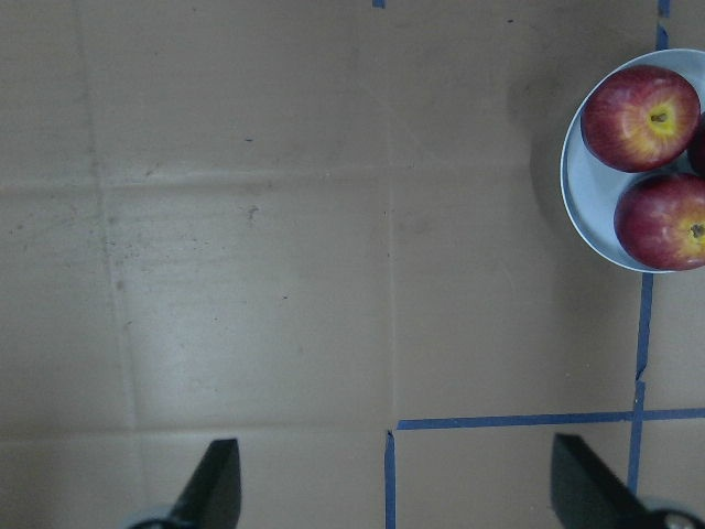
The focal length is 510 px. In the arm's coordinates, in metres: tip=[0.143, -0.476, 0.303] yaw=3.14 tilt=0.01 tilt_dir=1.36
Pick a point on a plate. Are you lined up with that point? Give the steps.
Plate: pixel (593, 186)
Spot straight below the gripper: (369, 289)
Offset right in the picture ≈ 0.193 m
Offset up in the picture ≈ 0.086 m
Picture right, in the arm's axes = (cos(yaw), sin(yaw)) = (cos(3.14), sin(3.14)) = (-1.000, 0.002)
Picture up, in the arm's axes = (-sin(yaw), cos(yaw)) = (-0.002, -1.000)
Move = offset right × picture right + offset up × picture up = 0.193 × (-1.000, 0.002) + 0.086 × (-0.002, -1.000) = (-0.193, -0.086) m
Target = tip + move = (0.143, -0.476) + (-0.193, -0.086) = (-0.050, -0.562) m
Length of the move = √((-0.193)² + (-0.086)²) = 0.211 m
Lined up (within 0.02 m)? 0.211 ≥ 0.02, so no
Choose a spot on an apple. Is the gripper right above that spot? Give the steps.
Apple: pixel (640, 118)
Spot straight below the gripper: (369, 289)
Offset right in the picture ≈ 0.196 m
Offset up in the picture ≈ 0.133 m
Picture right, in the arm's axes = (cos(yaw), sin(yaw)) = (cos(3.14), sin(3.14)) = (-1.000, 0.002)
Picture up, in the arm's axes = (-sin(yaw), cos(yaw)) = (-0.002, -1.000)
Move = offset right × picture right + offset up × picture up = 0.196 × (-1.000, 0.002) + 0.133 × (-0.002, -1.000) = (-0.196, -0.133) m
Target = tip + move = (0.143, -0.476) + (-0.196, -0.133) = (-0.053, -0.609) m
Length of the move = √((-0.196)² + (-0.133)²) = 0.237 m
Lined up (within 0.02 m)? 0.237 ≥ 0.02, so no
